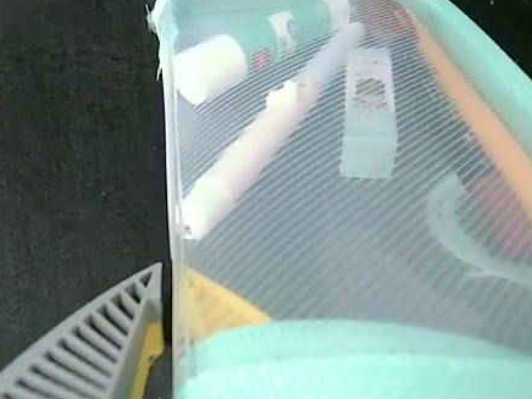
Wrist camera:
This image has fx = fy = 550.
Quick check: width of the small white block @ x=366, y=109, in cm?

Roughly 2.0 centimeters.

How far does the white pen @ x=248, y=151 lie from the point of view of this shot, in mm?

It's roughly 221 millimeters from the lens.

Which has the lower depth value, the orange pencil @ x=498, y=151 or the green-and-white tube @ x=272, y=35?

The closer one is the orange pencil.

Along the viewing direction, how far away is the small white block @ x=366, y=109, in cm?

The camera is 23.0 centimeters from the small white block @ x=366, y=109.

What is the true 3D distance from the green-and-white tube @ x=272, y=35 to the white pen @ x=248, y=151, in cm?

Close to 5.8 centimeters.

